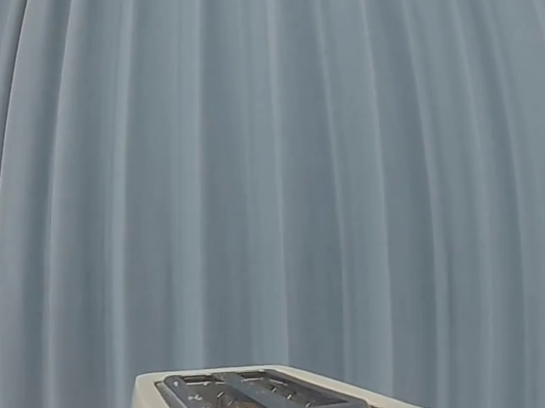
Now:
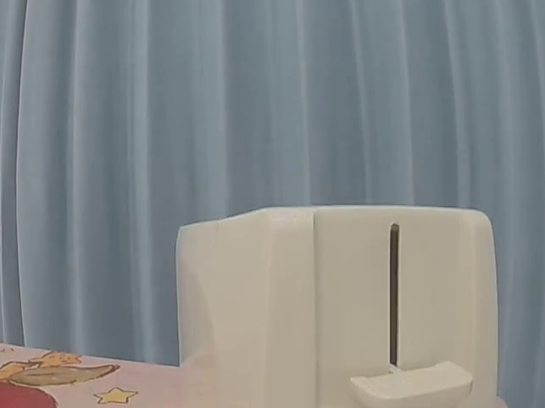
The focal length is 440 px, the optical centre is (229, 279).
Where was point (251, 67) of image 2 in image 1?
[227, 166]
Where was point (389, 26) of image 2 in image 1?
[364, 125]
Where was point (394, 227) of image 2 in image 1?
out of view
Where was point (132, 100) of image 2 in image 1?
[110, 194]
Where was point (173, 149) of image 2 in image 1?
[149, 246]
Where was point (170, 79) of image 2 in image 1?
[148, 175]
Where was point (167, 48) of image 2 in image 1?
[145, 144]
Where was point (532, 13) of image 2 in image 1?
[506, 107]
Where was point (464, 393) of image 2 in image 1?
out of view
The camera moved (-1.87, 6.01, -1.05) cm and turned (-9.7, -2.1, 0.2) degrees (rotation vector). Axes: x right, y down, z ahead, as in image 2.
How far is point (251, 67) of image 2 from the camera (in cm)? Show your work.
Match in image 1: (227, 166)
Lens distortion: too large to triangulate
Estimated depth ≈ 92.6 cm
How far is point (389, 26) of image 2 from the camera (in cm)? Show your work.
Match in image 1: (364, 125)
Lens distortion: too large to triangulate
Estimated depth ≈ 80.6 cm
